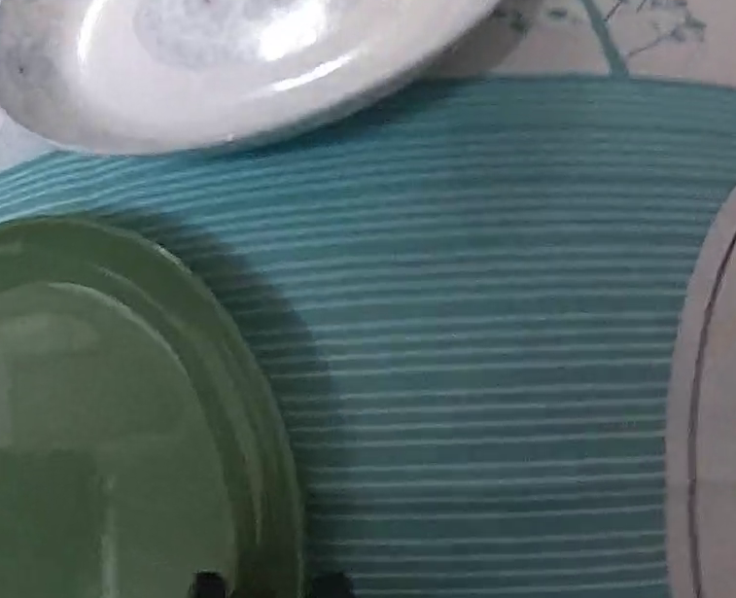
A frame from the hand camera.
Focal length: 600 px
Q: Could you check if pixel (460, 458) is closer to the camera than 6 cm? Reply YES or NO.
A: NO.
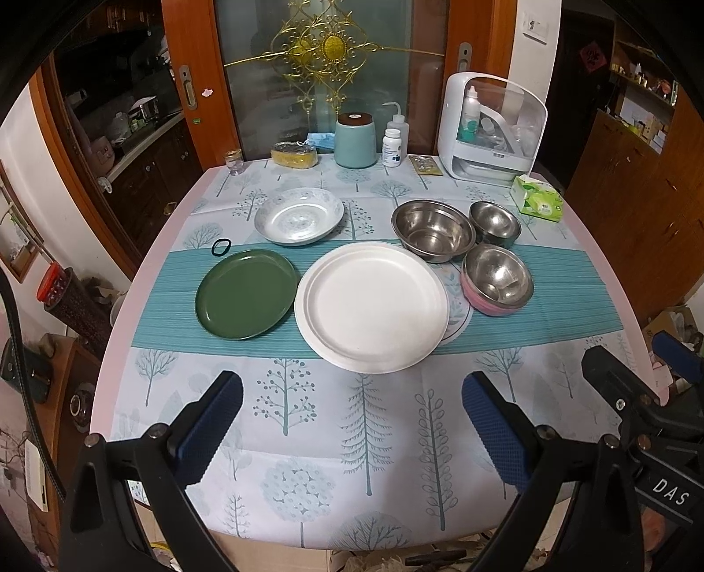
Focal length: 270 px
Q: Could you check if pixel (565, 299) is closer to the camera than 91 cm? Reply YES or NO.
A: YES.
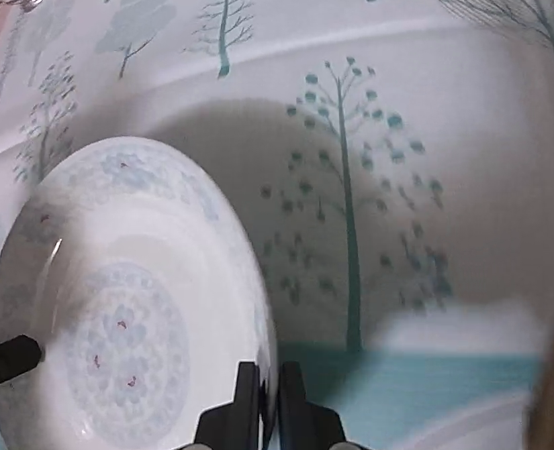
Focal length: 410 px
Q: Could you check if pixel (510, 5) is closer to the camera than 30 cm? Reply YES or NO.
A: YES.
